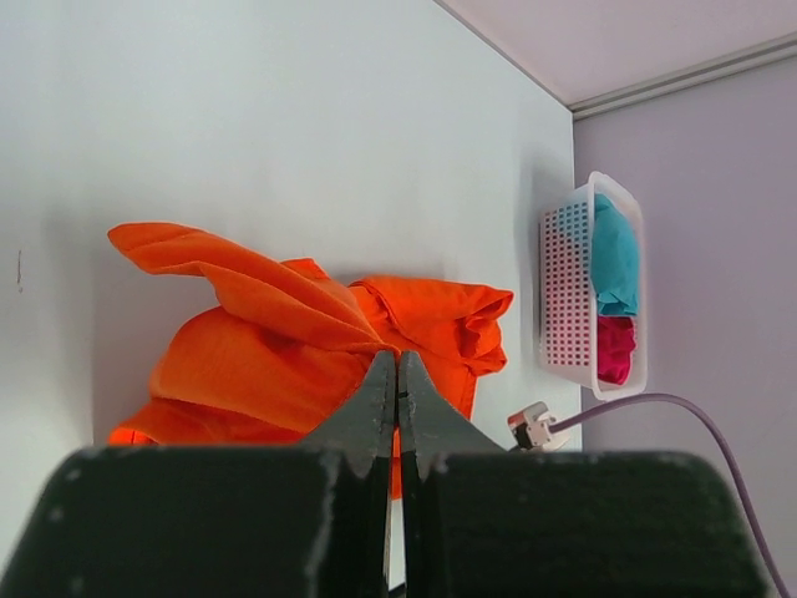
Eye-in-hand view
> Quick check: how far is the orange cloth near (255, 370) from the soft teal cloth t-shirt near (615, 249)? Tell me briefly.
roughly 55.8 cm
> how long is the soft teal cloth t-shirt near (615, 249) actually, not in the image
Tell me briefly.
About 15.7 cm, I think.
